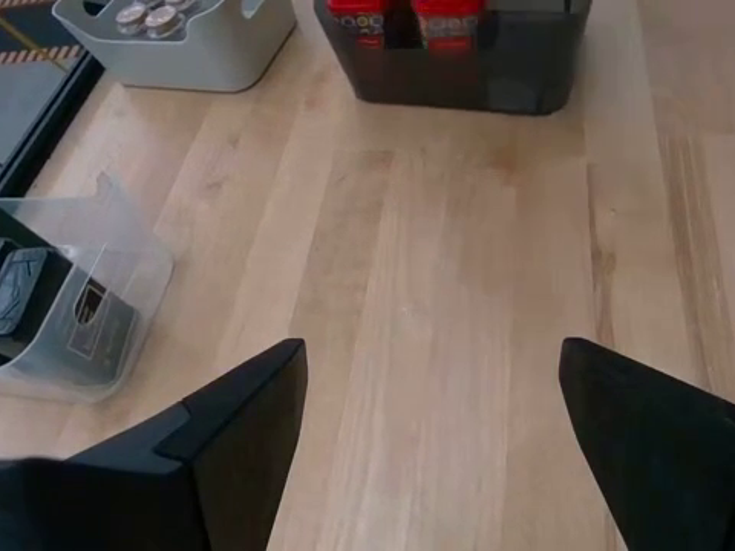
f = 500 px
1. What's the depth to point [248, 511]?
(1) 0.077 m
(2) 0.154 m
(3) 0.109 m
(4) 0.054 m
1
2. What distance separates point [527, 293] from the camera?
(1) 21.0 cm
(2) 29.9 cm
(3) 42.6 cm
2
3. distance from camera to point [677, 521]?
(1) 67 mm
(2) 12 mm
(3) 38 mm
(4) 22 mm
1
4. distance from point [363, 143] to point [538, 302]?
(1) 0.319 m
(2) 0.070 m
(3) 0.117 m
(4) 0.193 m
4
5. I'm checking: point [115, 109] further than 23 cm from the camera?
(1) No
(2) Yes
2
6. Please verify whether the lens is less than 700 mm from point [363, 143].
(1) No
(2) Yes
2
